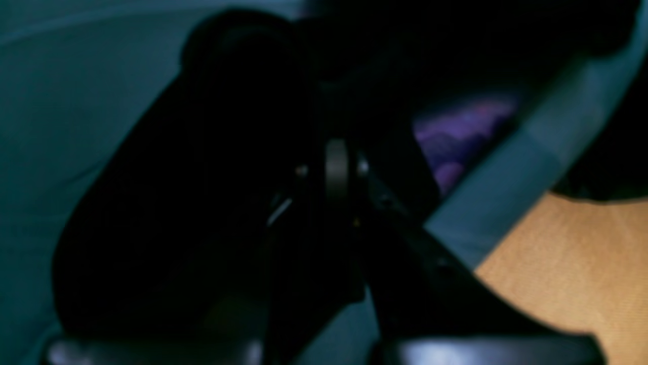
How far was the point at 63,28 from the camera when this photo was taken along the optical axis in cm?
17.8

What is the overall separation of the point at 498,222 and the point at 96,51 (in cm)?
28.6

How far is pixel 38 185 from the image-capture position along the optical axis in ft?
0.56

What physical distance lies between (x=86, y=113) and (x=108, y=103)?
1.5 centimetres

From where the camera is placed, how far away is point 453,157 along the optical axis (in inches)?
6.39

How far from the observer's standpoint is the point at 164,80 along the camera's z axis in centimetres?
17.7

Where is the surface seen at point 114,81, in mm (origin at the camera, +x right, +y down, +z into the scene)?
(-139, -67, 176)

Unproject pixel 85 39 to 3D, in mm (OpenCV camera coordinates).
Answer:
(-160, -96, 178)

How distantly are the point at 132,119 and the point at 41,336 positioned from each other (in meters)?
0.14

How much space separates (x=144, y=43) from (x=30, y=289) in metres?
0.17

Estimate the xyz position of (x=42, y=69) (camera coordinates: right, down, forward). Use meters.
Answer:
(-0.188, -0.076, 0.176)

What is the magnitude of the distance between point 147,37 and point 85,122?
0.222ft

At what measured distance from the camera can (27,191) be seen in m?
0.17

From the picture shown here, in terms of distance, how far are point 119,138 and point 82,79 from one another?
0.154 ft

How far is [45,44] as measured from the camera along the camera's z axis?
0.18 m

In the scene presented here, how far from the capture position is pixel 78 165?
172 millimetres

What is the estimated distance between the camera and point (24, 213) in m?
0.17

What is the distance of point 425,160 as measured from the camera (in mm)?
161
